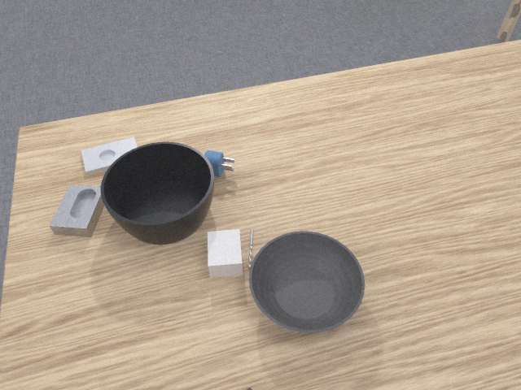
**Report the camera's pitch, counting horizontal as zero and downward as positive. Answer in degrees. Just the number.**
50

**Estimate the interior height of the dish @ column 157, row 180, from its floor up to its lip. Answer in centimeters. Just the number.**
5.8

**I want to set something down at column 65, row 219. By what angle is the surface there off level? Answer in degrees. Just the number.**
0

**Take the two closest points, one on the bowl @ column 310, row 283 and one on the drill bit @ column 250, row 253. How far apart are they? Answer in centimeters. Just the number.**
2.4

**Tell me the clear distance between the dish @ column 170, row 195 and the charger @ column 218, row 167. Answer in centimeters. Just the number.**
1.2

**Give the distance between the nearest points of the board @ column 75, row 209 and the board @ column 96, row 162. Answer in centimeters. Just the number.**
3.5

